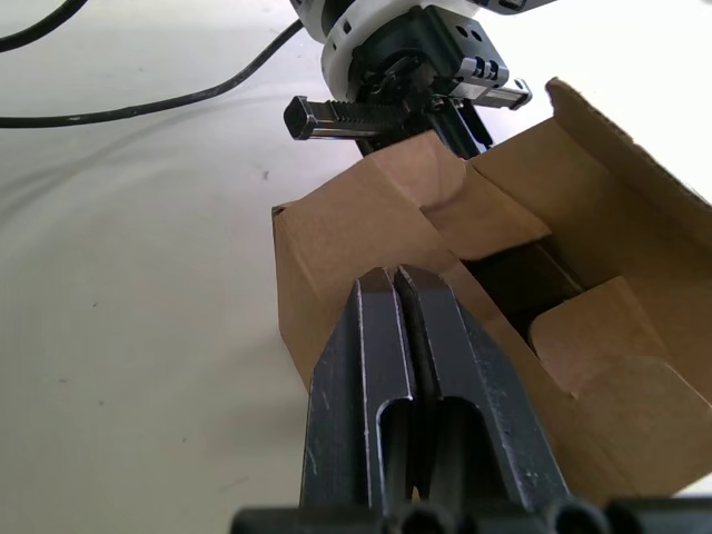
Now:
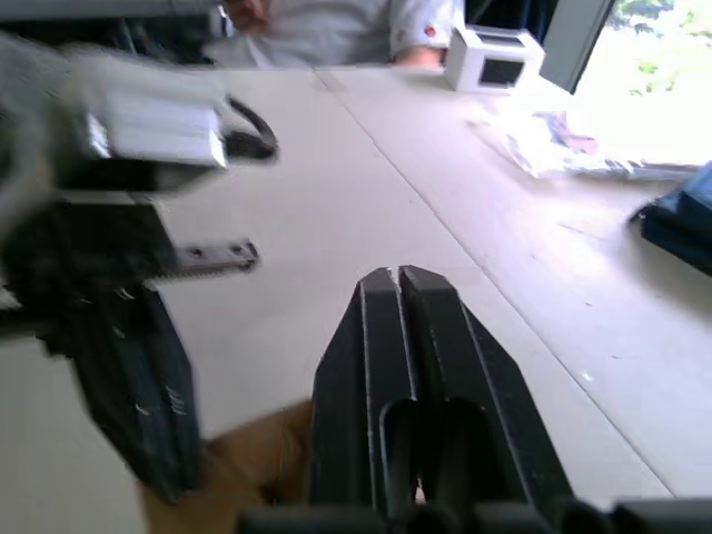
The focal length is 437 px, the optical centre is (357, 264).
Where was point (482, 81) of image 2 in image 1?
out of view
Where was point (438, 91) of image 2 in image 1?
out of view
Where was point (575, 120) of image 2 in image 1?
out of view
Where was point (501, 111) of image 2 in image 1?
out of view
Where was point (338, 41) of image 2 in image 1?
out of view
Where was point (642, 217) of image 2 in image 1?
out of view
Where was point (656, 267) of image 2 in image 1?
out of view
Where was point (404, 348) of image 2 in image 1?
on the gripper
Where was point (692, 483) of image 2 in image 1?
out of view
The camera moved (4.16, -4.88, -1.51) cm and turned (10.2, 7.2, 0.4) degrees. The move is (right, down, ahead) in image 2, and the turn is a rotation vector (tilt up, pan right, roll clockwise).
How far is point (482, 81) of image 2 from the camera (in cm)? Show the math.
Match in image 1: out of view, so can't triangulate
Depth by eye ≈ 59.4 cm
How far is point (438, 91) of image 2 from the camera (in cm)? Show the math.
Match in image 1: out of view, so can't triangulate
Depth by eye ≈ 55.8 cm
